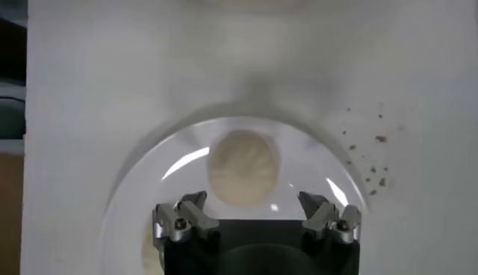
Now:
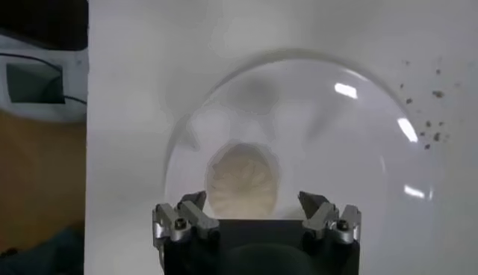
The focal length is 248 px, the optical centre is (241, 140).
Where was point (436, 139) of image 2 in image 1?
[382, 184]
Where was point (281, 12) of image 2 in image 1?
[220, 64]
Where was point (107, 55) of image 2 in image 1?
[46, 114]
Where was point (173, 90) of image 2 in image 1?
[113, 146]
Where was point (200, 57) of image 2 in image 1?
[139, 113]
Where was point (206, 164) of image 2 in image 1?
[145, 220]
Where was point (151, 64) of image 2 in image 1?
[90, 121]
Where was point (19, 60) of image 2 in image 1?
out of view
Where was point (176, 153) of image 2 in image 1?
[112, 213]
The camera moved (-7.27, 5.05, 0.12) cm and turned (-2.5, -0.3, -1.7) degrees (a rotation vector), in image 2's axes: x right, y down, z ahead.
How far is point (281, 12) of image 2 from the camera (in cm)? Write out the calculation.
Same point in image 1: (220, 64)
Lens distortion: small
Without the rotation = (220, 64) rotated by (2.5, 0.3, 1.7) degrees = (223, 51)
Disparity in x = 223 - 281 = -58 px
Pixels from centre = 223 - 241 = -18 px
Depth = (focal length × move right - pixels from centre × move ahead) / disparity = (248 × (-7.27) - (-18) × 0.12) / (-58) = (-1802.96 - (-2.16)) / (-58) = -1800.8 / (-58) = 31.0 cm
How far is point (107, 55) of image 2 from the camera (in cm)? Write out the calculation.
Same point in image 1: (46, 114)
Lens distortion: small
Without the rotation = (46, 114) rotated by (2.5, 0.3, 1.7) degrees = (48, 97)
Disparity in x = 48 - 107 = -59 px
Pixels from centre = 48 - 241 = -193 px
Depth = (focal length × move right - pixels from centre × move ahead) / disparity = (248 × (-7.27) - (-193) × 0.12) / (-59) = (-1802.96 - (-23.16)) / (-59) = -1779.8 / (-59) = 30.2 cm
